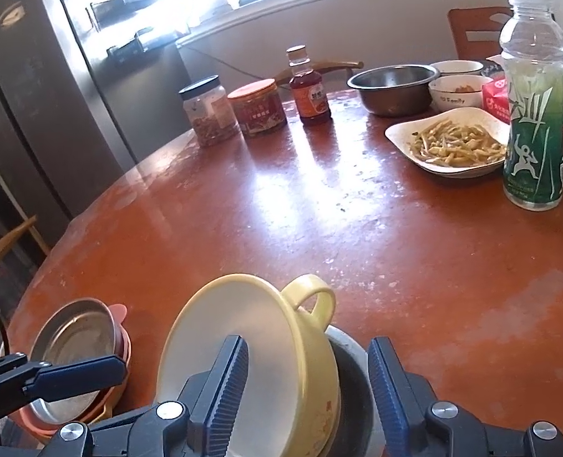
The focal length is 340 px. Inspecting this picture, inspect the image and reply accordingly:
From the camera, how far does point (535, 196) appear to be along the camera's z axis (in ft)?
0.87

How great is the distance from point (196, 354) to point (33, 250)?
1.98m

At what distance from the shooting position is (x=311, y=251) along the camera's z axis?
34.3cm

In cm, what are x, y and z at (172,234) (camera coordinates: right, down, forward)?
(-15.5, 0.7, 47.0)

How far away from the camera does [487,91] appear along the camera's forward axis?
0.38m

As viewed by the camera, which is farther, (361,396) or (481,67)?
(481,67)

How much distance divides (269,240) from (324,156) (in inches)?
7.57

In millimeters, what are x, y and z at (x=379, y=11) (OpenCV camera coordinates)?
(368, -884, 1140)

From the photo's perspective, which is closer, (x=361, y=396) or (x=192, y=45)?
(x=361, y=396)

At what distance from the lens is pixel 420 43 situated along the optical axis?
116.7cm

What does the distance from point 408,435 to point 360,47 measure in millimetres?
1464

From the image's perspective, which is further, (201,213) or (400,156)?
(201,213)

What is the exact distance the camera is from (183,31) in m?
1.18

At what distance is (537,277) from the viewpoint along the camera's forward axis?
0.730 ft

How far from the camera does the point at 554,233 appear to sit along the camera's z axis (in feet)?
0.81

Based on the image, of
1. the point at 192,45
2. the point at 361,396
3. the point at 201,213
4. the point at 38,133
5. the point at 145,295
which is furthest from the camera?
the point at 192,45

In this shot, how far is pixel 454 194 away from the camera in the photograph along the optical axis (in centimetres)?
33.9

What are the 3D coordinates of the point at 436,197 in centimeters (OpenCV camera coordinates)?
(16.9, -3.7, 34.6)

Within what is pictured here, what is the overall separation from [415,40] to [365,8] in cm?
23.7

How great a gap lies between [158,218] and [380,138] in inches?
14.52

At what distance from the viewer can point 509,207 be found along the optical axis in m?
0.29

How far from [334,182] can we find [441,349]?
0.880ft

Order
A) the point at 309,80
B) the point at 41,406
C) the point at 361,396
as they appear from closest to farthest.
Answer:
the point at 361,396 → the point at 41,406 → the point at 309,80
